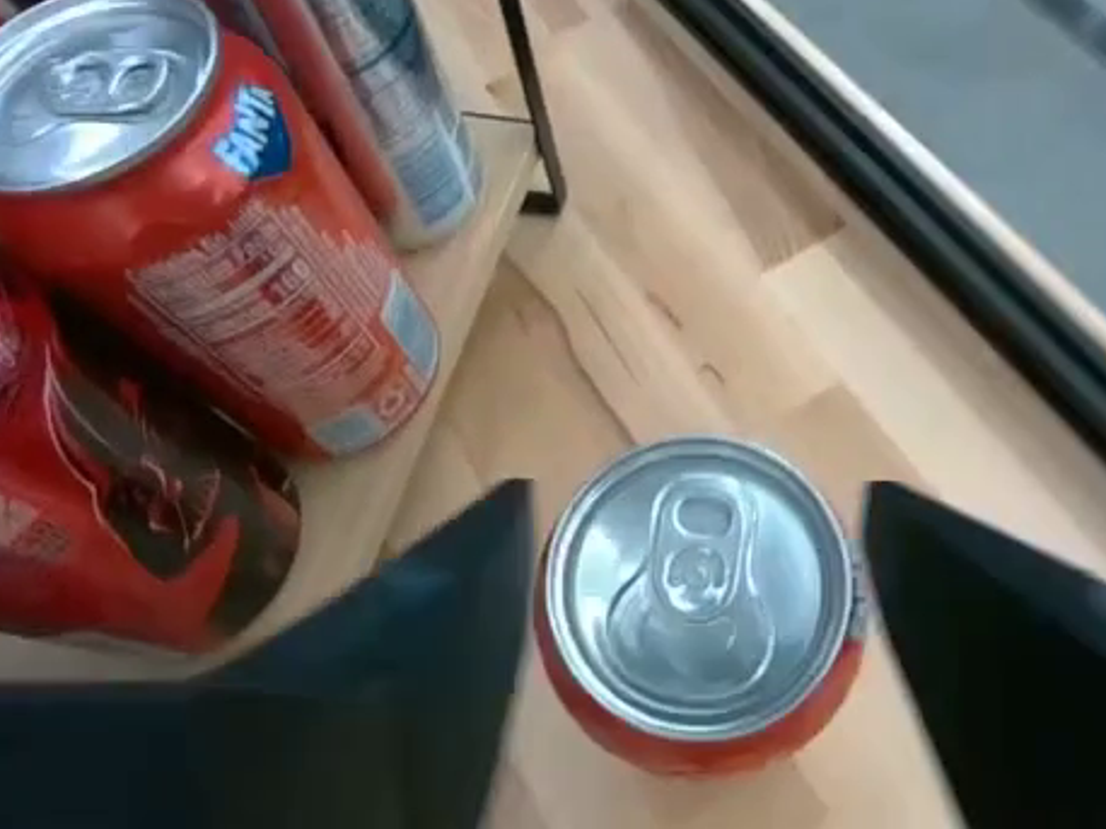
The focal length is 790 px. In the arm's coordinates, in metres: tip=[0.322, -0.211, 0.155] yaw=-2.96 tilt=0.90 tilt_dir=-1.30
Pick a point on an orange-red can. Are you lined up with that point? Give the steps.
Orange-red can: pixel (701, 586)
Where the gripper would land if lowered straight down: (726, 590)
Offset right in the image ≈ -0.004 m
Offset up in the image ≈ 0.002 m
Image right, in the arm's axes = (cos(yaw), sin(yaw)) = (cos(-2.96), sin(-2.96)) = (-0.984, -0.181)
Image up, in the arm's axes = (-sin(yaw), cos(yaw)) = (0.181, -0.984)
Move = offset right × image right + offset up × image up = -0.004 × (-0.984, -0.181) + 0.002 × (0.181, -0.984) = (0.004, -0.001) m
Goal = tip + move = (0.322, -0.211) + (0.004, -0.001) = (0.326, -0.212) m
Distance to move = √(0.004² + (-0.001)²) = 0.004 m
Lined up (within 0.02 m)? 0.004 < 0.02, so yes
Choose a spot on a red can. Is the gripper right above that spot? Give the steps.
Red can: pixel (126, 136)
Where the gripper would land if lowered straight down: (726, 590)
Offset right in the image ≈ -0.103 m
Offset up in the image ≈ 0.072 m
Image right, in the arm's axes = (cos(yaw), sin(yaw)) = (cos(-2.96), sin(-2.96)) = (-0.984, -0.181)
Image up, in the arm's axes = (-sin(yaw), cos(yaw)) = (0.181, -0.984)
Move = offset right × image right + offset up × image up = -0.103 × (-0.984, -0.181) + 0.072 × (0.181, -0.984) = (0.114, -0.052) m
Goal = tip + move = (0.322, -0.211) + (0.114, -0.052) = (0.436, -0.263) m
Distance to move = √(0.114² + (-0.052)²) = 0.125 m
Lined up (within 0.02 m)? 0.125 ≥ 0.02, so no
